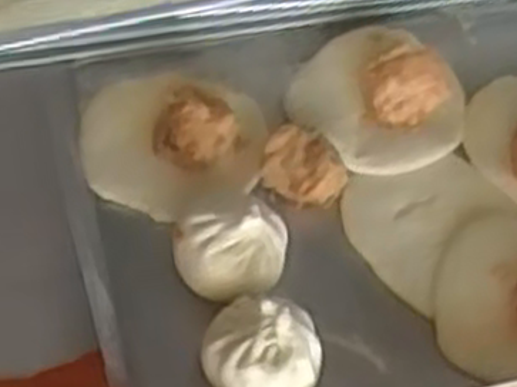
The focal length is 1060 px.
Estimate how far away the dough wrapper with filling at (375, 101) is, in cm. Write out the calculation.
Edge pixels: (284, 99), (465, 99)
Physical size ≈ 9.4 cm
Size in pixels = 465 - 284 = 181 px
Depth = focal length × physical size / size in pixels = 1060 × 9.4 / 181 = 55.0 cm
